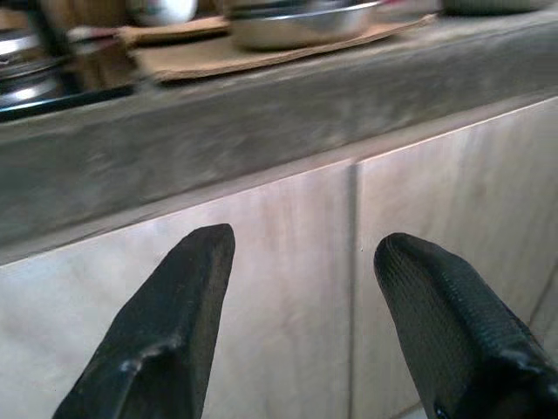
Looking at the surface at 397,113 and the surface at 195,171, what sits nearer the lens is the surface at 195,171.
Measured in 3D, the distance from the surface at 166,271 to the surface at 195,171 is 23.3 cm.
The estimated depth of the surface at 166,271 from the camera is 7.4 cm.
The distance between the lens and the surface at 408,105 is 35.7 cm.
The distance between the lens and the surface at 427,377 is 7.4 cm.
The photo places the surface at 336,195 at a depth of 37.9 cm.
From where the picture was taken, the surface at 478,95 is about 39.2 cm away.
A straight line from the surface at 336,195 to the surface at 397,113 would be 10.3 cm long.
